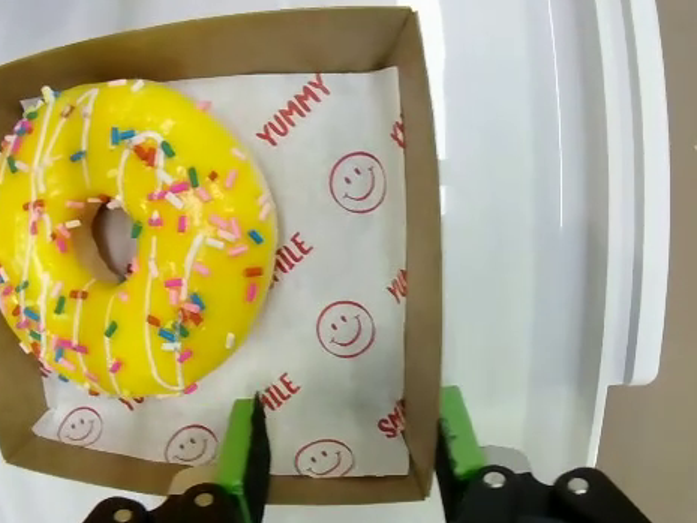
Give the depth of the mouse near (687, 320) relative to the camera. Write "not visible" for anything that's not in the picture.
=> not visible
